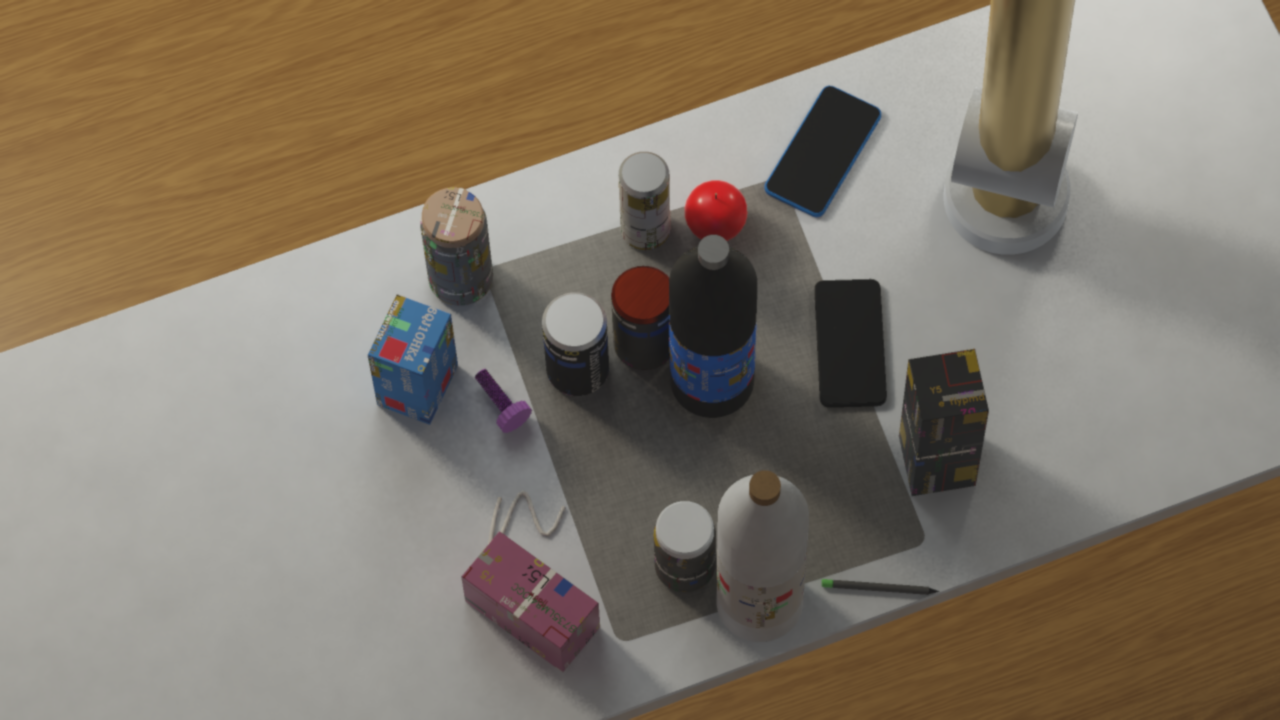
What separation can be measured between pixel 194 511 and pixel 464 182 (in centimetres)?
109.6

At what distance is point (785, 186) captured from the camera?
13.192 ft

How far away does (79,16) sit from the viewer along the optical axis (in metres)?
4.994

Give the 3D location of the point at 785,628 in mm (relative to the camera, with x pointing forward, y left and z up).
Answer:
(3804, -147, -271)

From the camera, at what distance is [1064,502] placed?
387.7 centimetres

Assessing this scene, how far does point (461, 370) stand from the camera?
394.7 cm

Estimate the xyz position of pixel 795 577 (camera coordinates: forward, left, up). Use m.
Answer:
(3.691, -0.152, -0.213)

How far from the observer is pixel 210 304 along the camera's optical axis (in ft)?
13.065

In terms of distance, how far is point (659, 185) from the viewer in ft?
12.738

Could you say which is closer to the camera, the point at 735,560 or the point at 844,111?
the point at 735,560

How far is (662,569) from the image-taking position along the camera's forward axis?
149.77 inches

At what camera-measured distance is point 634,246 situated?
157.23 inches

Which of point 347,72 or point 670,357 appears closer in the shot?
point 670,357

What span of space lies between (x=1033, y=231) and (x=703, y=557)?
1.715 feet

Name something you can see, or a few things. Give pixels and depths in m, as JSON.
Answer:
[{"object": "bolt", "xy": [504, 404], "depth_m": 3.902}]

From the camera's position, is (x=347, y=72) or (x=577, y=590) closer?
(x=577, y=590)

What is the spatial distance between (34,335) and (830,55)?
109.6cm

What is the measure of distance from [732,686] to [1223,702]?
1.955 ft
